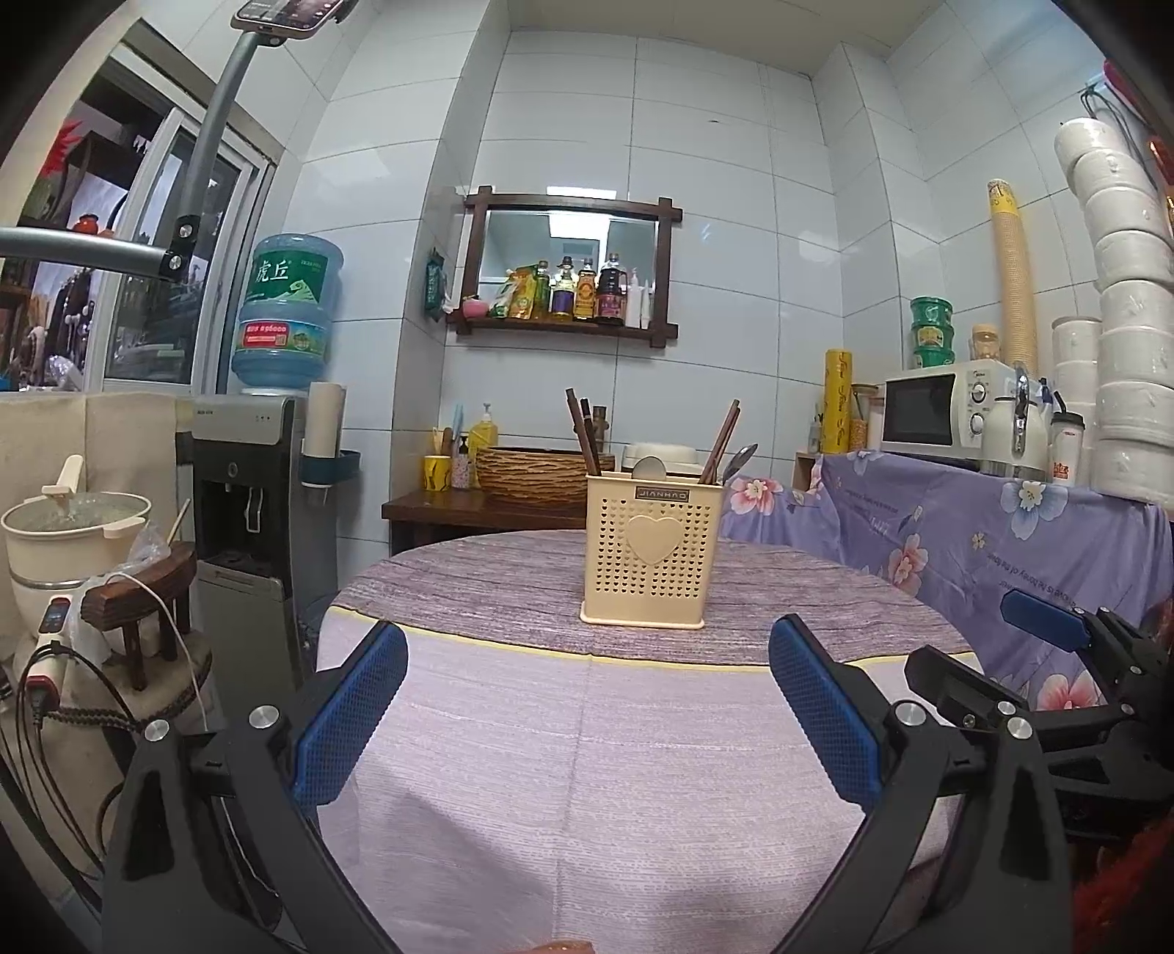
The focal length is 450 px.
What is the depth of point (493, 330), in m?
1.444
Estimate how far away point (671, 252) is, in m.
1.428
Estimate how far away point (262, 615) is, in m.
0.826
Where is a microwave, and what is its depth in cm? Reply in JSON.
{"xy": [939, 419], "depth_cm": 88.6}
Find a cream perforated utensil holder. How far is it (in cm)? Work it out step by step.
Location: (649, 551)
Edge pixels: (586, 547), (713, 554)
Span in the image = √((713 - 586)² + (554 - 547)²) = 127 px
Physical span ≈ 13.0 cm
Distance = focal length × physical span / span in the image = 450 × 13.0 / 127 = 46.1 cm
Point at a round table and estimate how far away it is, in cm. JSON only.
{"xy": [587, 734], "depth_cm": 26.9}
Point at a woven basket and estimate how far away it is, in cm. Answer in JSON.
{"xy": [527, 475], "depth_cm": 108.1}
